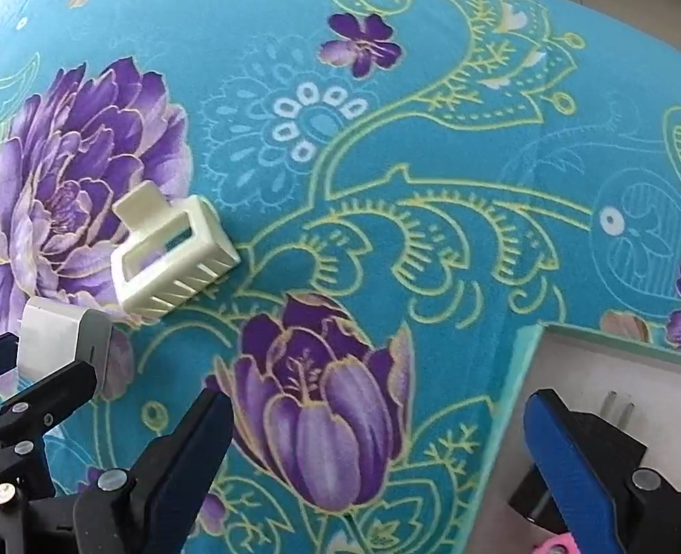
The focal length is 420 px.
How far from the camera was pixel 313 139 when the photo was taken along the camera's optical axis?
0.621 ft

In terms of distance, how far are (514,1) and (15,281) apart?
341 millimetres

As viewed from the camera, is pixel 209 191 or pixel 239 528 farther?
pixel 209 191

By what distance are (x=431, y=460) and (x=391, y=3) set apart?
23.5 cm

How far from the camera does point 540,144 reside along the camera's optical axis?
18.0 cm

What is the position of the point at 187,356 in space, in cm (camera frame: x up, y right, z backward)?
(-3.6, -7.0, -18.1)

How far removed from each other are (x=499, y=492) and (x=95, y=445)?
0.195 meters

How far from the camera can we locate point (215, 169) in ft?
0.635

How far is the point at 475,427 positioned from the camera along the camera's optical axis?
0.166 m

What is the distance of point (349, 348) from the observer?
17.8 cm

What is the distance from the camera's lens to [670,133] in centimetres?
17.5

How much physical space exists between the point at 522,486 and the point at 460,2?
252 millimetres

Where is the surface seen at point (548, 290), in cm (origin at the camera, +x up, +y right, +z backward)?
(-0.6, 9.4, -17.3)

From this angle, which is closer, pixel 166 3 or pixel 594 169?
pixel 594 169

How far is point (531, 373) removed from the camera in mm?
165

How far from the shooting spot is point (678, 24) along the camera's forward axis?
67.4 centimetres

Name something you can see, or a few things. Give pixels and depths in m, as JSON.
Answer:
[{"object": "flowered teal cloth", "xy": [445, 195], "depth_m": 0.181}]

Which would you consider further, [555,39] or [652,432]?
[555,39]
